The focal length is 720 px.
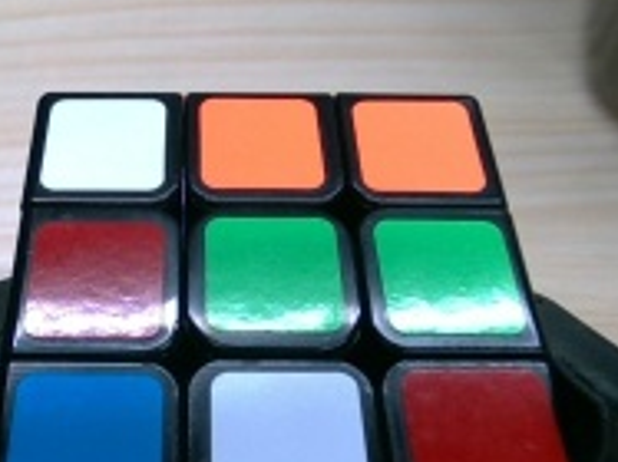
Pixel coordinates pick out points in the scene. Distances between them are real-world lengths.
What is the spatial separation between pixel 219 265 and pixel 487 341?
0.029m

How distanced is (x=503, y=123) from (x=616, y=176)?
30 millimetres

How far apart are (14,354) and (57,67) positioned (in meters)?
0.146

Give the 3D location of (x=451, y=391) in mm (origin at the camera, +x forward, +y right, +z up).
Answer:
(73, 14, -16)

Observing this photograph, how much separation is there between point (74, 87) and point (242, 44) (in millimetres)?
50

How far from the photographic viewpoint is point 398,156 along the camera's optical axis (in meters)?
0.089

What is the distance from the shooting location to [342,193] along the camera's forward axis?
0.085 meters

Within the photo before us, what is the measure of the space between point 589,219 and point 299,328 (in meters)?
0.132

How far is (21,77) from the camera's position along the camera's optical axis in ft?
0.631

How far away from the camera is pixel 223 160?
0.085 metres

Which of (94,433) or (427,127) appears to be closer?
(94,433)

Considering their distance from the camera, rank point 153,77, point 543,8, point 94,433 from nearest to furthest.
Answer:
1. point 94,433
2. point 153,77
3. point 543,8

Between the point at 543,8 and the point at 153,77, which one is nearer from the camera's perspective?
the point at 153,77

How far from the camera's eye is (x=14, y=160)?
176 mm

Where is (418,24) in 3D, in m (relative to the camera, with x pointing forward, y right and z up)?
(0.223, 0.030, 0.060)

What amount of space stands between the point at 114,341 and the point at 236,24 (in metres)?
0.160

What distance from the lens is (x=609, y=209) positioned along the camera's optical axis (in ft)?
0.625

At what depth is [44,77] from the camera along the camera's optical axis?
0.634 ft

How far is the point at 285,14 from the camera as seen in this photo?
219mm

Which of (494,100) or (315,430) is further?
(494,100)

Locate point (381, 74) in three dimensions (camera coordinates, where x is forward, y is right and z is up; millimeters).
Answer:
(209, 19, 43)

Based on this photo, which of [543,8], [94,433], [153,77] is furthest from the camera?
[543,8]

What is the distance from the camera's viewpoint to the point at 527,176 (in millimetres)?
193
